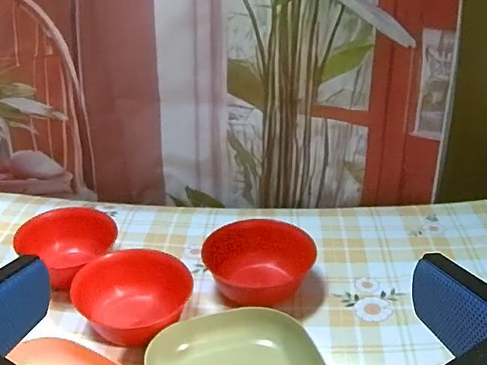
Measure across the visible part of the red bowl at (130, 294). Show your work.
Physical size ~ 11.1 cm
Edge pixels: (92, 327), (173, 255)
Apparent size = sqrt((173 - 92)**2 + (327 - 255)**2) = 108 px
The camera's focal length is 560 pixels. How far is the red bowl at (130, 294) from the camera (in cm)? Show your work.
Depth = focal length * physical size / apparent size = 560 * 11.1 / 108 = 57.6 cm
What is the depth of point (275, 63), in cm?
74.0
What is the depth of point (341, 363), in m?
0.49
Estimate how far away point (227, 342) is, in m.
0.51
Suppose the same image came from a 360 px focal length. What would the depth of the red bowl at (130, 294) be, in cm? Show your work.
Depth = focal length * physical size / apparent size = 360 * 11.1 / 108 = 37.0 cm
